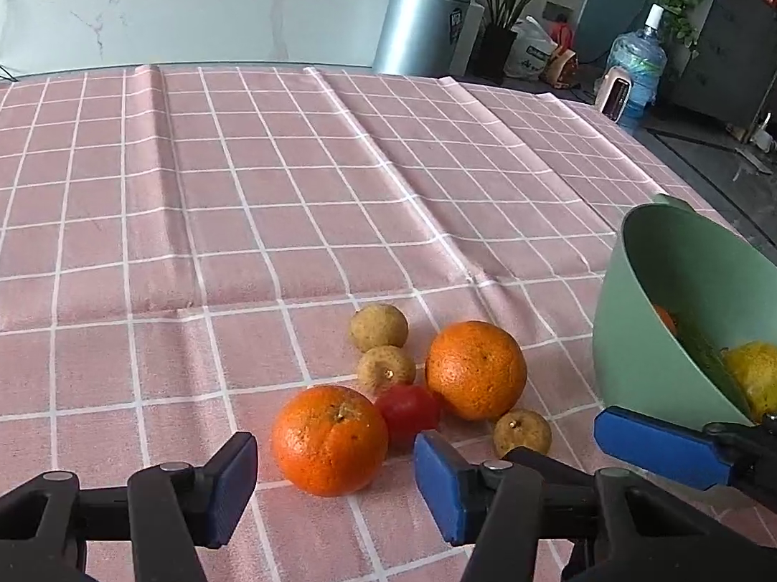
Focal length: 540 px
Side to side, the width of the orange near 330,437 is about 43 millimetres.
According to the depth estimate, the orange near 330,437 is 189 millimetres from the camera.
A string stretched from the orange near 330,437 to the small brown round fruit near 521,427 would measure 91 millimetres.
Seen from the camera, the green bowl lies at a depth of 307 millimetres.
